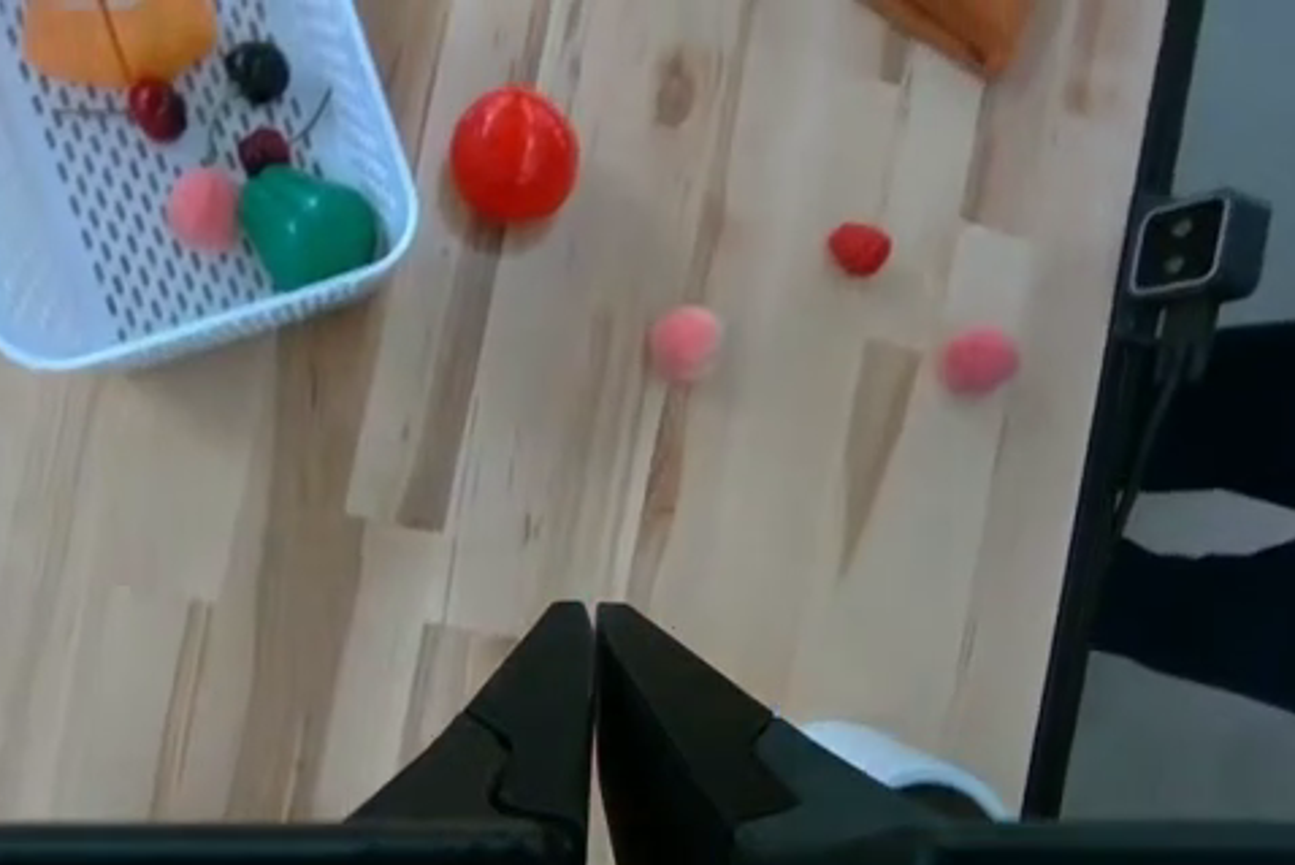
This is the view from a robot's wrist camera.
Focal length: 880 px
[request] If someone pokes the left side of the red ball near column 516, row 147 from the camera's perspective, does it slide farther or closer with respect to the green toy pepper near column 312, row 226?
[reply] Farther.
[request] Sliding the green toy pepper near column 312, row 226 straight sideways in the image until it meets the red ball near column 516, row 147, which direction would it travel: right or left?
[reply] Right.
